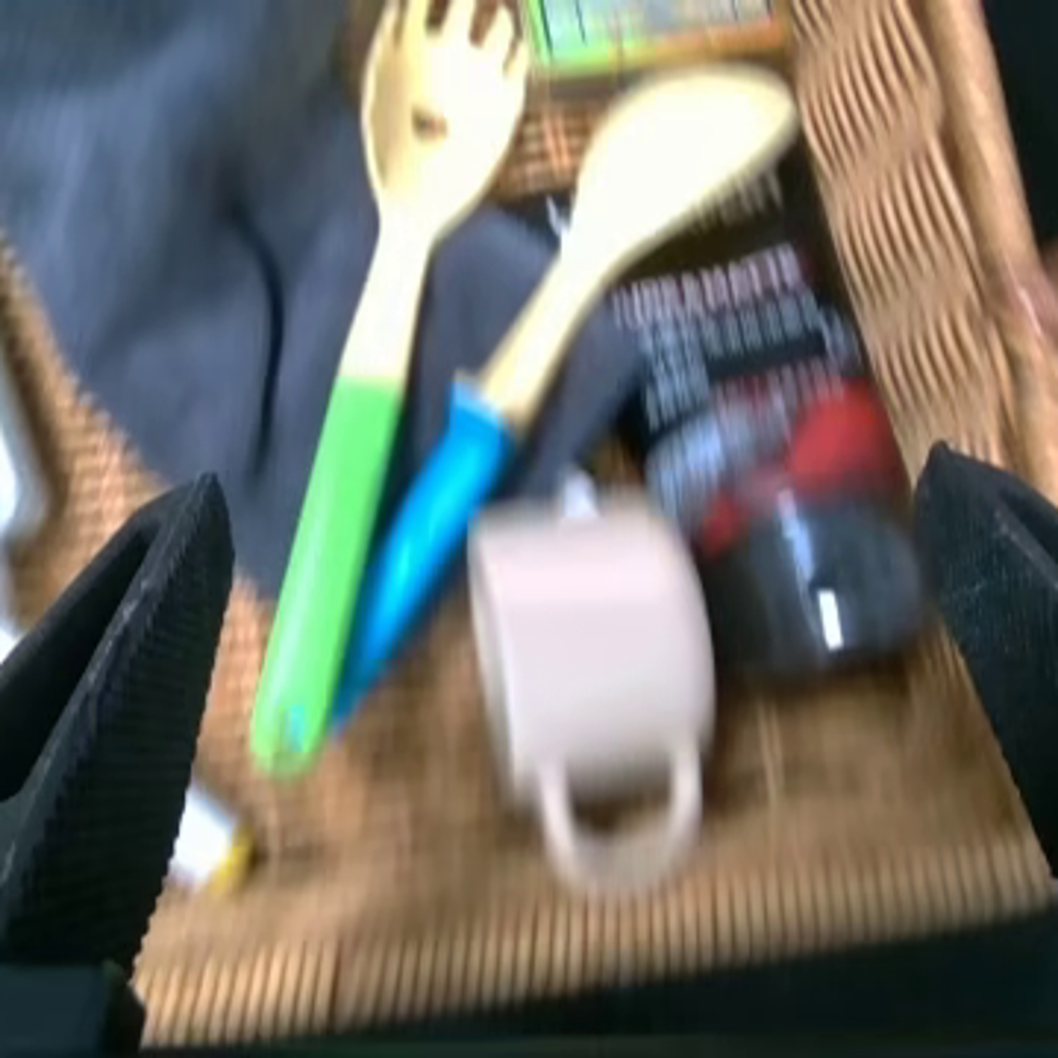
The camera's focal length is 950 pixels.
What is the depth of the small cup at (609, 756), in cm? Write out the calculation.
Real size ≈ 6.7 cm
Opposite edges: (575, 514), (629, 889)
Apparent size = √((629 - 575)² + (889 - 514)²) = 379 px
Depth = focal length · real size / apparent size = 950 · 6.7 / 379 = 16.8 cm
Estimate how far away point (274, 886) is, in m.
0.204
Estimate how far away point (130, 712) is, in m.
0.089
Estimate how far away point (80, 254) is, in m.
0.171
